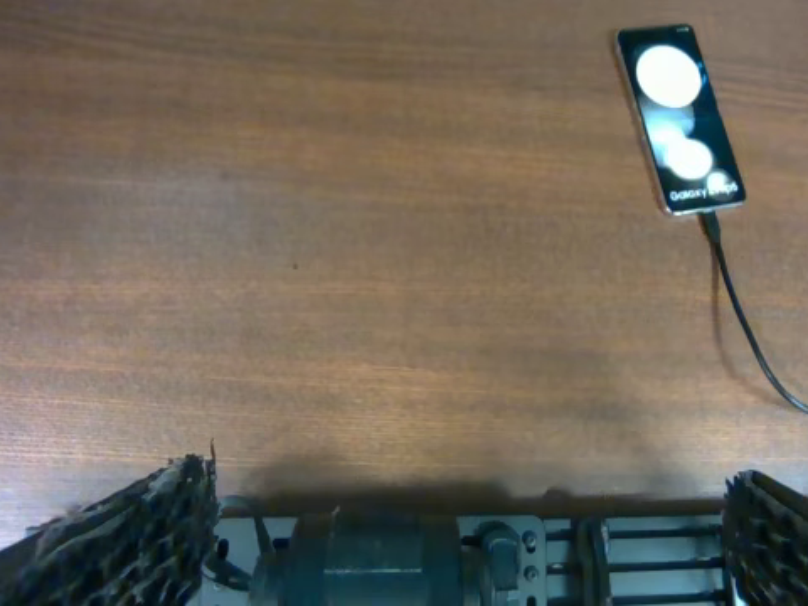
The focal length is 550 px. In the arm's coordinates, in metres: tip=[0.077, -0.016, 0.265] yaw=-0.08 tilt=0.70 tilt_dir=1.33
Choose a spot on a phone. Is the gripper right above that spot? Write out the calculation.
Phone: pixel (679, 120)
Where the gripper would land: (422, 449)
Offset right in the image ≈ 0.198 m
Offset up in the image ≈ 0.260 m
Image right, in the arm's axes = (cos(yaw), sin(yaw)) = (cos(-0.08), sin(-0.08)) = (0.997, -0.080)
Image up, in the arm's axes = (-sin(yaw), cos(yaw)) = (0.080, 0.997)
Move = offset right × image right + offset up × image up = 0.198 × (0.997, -0.080) + 0.260 × (0.080, 0.997) = (0.218, 0.243) m
Goal = tip + move = (0.077, -0.016) + (0.218, 0.243) = (0.295, 0.227) m
Length of the move = √(0.218² + 0.243²) = 0.326 m
Lined up (within 0.02 m)? 0.326 ≥ 0.02, so no
